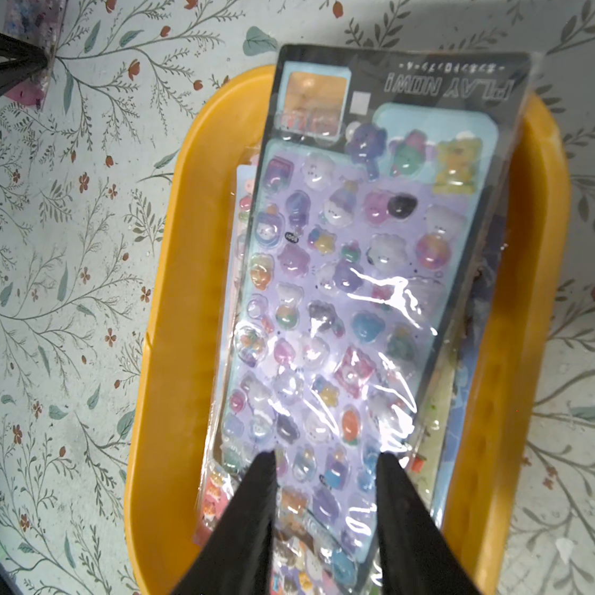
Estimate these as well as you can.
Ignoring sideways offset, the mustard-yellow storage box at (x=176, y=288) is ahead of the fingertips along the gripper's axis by 3.7 in.
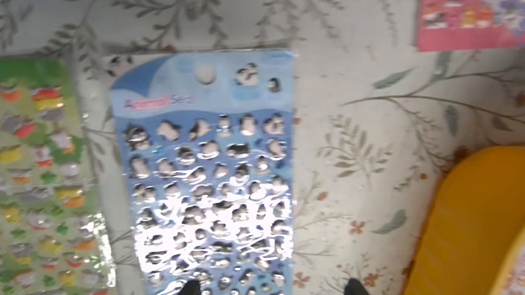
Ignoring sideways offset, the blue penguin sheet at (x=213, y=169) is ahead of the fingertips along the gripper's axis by 3.0 in.
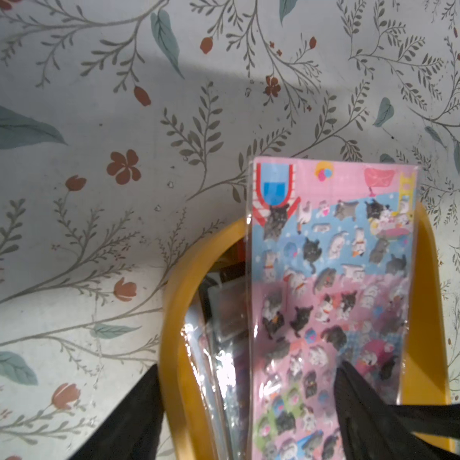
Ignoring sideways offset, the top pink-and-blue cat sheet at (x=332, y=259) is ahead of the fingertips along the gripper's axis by 1.2 in.
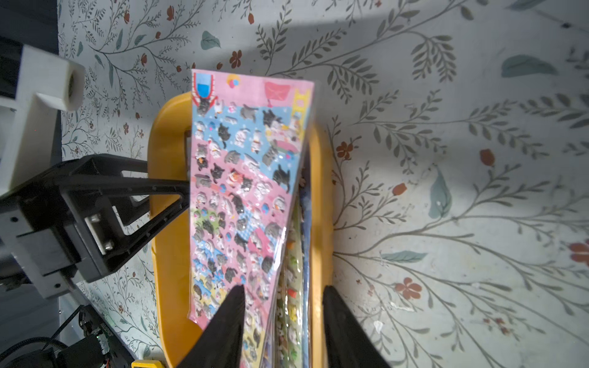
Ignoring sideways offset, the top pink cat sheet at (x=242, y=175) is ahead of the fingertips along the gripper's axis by 2.4 in.
